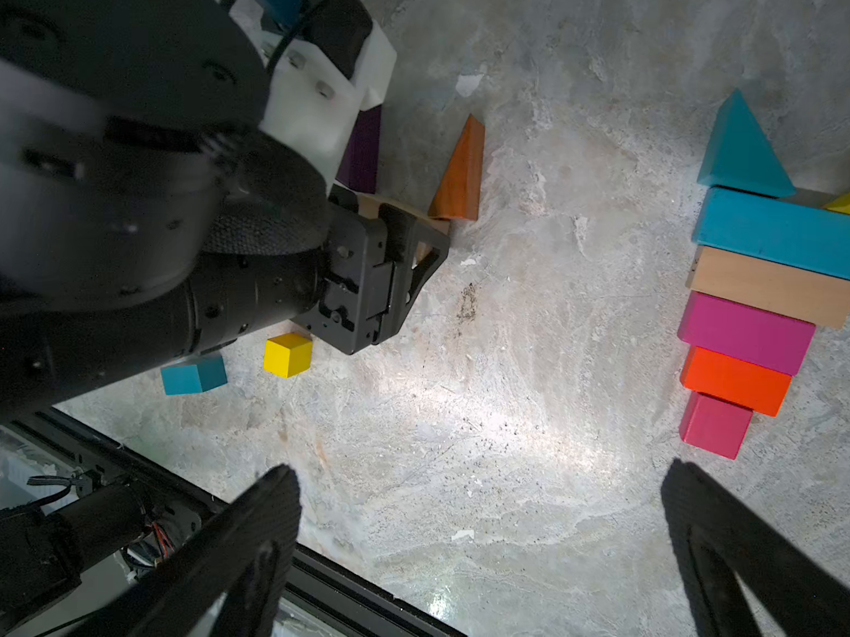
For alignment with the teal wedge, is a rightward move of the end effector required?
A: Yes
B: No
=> A
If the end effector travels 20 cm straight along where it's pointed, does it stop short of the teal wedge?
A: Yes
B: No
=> B
